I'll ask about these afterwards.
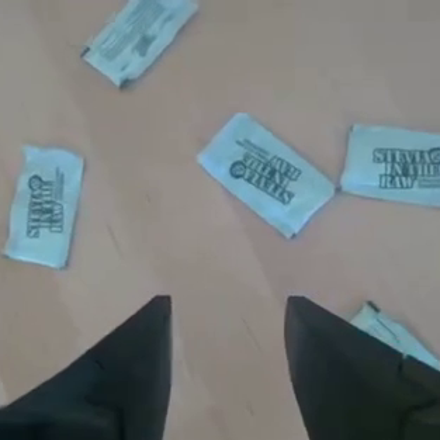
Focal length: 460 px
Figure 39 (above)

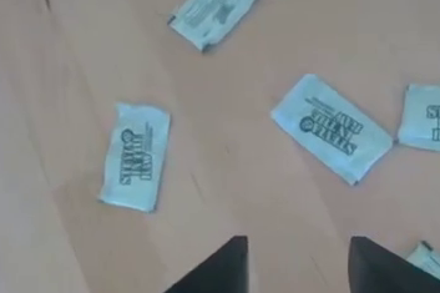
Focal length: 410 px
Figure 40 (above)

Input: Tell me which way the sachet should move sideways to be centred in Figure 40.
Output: right
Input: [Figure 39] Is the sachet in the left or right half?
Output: left
